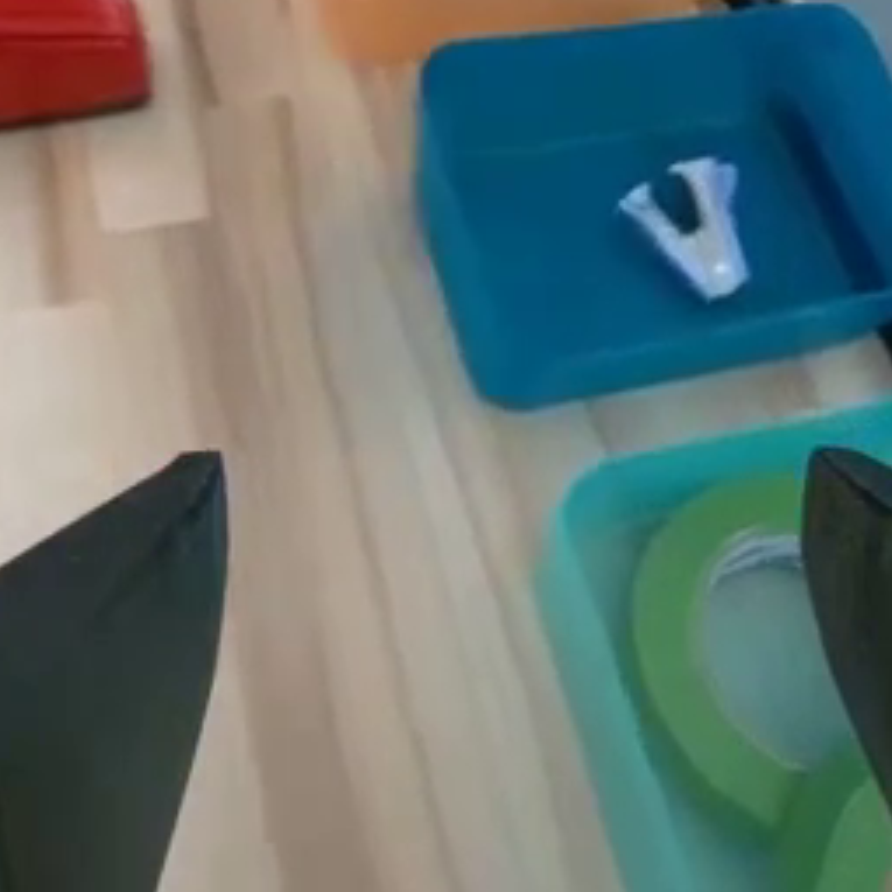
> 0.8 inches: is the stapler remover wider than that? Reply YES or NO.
YES.
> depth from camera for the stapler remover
Seen from the camera, the stapler remover lies at a depth of 17.7 inches.
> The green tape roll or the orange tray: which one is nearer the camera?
Of the green tape roll and the orange tray, the lower depth value goes to the green tape roll.
